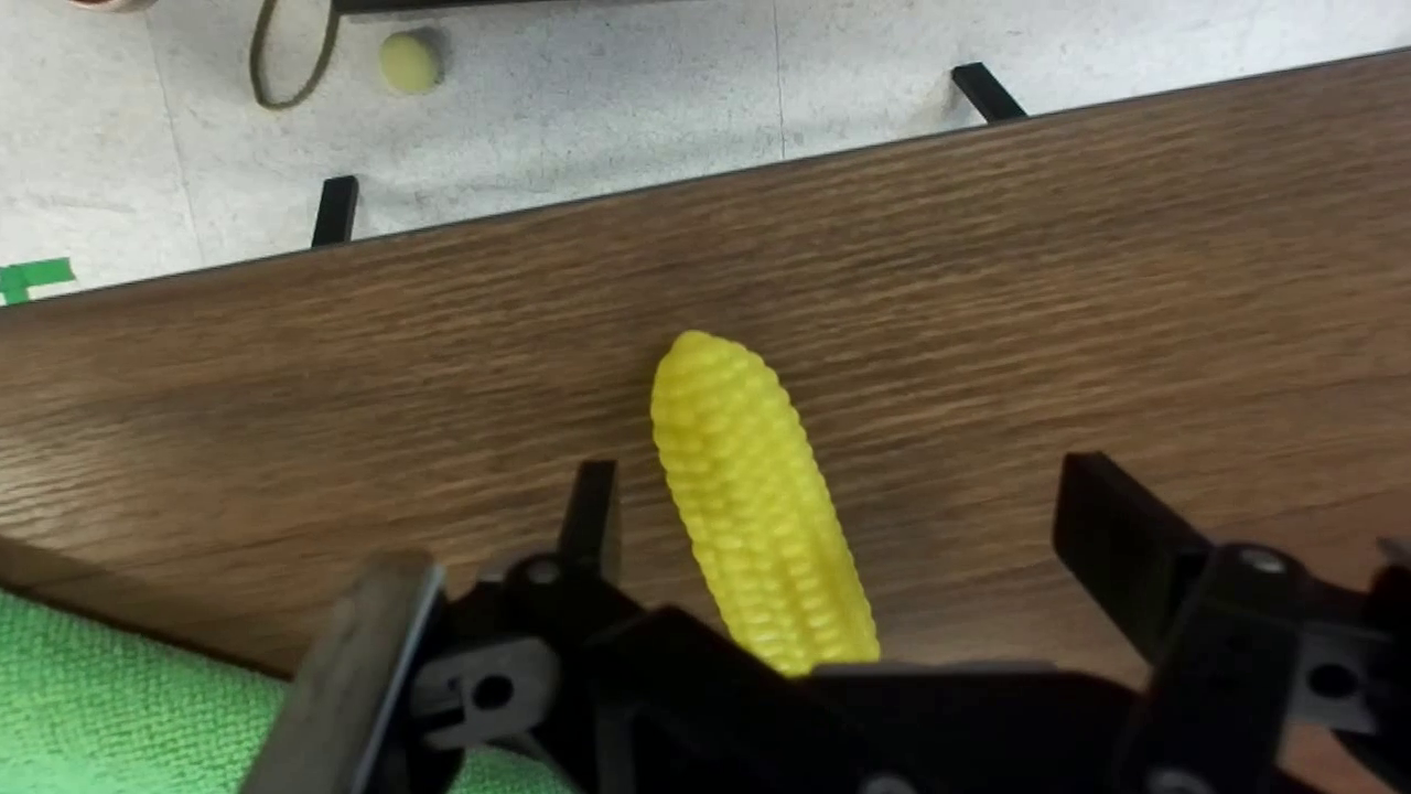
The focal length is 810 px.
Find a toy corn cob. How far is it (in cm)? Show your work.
Position in the image: (746, 483)
Edges: (688, 532), (822, 479)
Size in the image = √((822 − 688)² + (532 − 479)²) = 144 px
Real size ≈ 3.5 cm
Distance = focal length × real size ÷ size in the image = 810 × 3.5 ÷ 144 = 19.7 cm
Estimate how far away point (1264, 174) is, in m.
0.209
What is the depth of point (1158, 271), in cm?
21.3
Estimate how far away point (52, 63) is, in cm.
84.1
